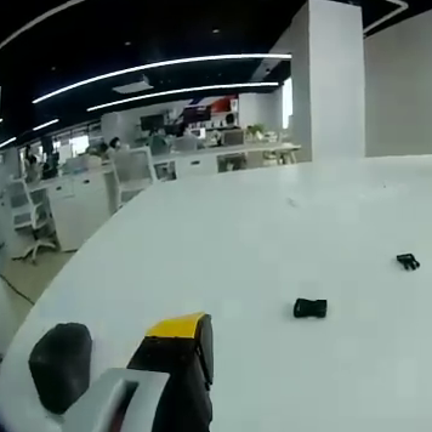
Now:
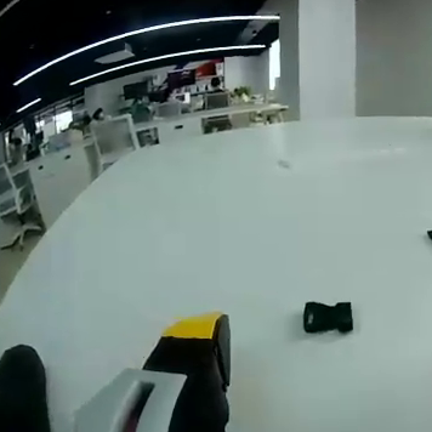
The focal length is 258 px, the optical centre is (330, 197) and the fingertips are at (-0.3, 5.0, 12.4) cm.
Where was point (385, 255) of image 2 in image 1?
[360, 271]
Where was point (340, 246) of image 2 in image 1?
[327, 264]
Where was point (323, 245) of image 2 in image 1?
[315, 263]
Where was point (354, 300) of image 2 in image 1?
[330, 298]
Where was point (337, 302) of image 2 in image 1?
[317, 299]
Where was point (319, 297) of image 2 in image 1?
[306, 296]
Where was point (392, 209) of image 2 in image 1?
[374, 238]
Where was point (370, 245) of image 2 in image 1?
[350, 264]
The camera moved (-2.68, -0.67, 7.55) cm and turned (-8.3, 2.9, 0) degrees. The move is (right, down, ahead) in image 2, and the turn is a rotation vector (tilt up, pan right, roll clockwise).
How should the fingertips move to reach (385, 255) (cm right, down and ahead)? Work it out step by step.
In image 1: (360, 271)
Lens distortion: small
With the camera's turn undone = (360, 271) rotated by (8.3, -2.9, 0) degrees = (346, 232)
Parallax in x = 346 − 385 = -39 px
Pixels from centre = 346 − 330 = 16 px
Depth = (focal length × move right − pixels from centre × move ahead) ÷ parallax = (258 × (-2.68) − 16 × 7.55) ÷ (-39) = (-691.44 − 120.8) ÷ (-39) = -812.24 ÷ (-39) = 20.8 cm
Right of the camera ≈ 4.6 cm
Down from the camera ≈ 4.9 cm
From the fingertips = (right, down, depth) − fingertips = (4.6, 4.9, 20.8) − (-0.3, 5.0, 12.4) = (4.9, -0.1, 8.4) cm
Between the fingers? no
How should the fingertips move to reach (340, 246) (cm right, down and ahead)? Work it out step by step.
In image 1: (327, 264)
Lens distortion: small
With the camera's turn undone = (327, 264) rotated by (8.3, -2.9, 0) degrees = (314, 225)
Parallax in x = 314 − 340 = -26 px
Pixels from centre = 314 − 330 = -16 px
Depth = (focal length × move right − pixels from centre × move ahead) ÷ parallax = (258 × (-2.68) − (-16) × 7.55) ÷ (-26) = (-691.44 − (-120.8)) ÷ (-26) = -570.64 ÷ (-26) = 21.9 cm
Right of the camera = (x − centre x) × depth ÷ focal length = (340 − 330) × 21.9 ÷ 258 = 0.8 cm
Down from the camera = (y − centre y) × depth ÷ focal length = (246 − 197) × 21.9 ÷ 258 = 4.2 cm
From the fingertips = (right, down, depth) − fingertips = (0.8, 4.2, 21.9) − (-0.3, 5.0, 12.4) = (1.1, -0.8, 9.5) cm
Between the fingers? no
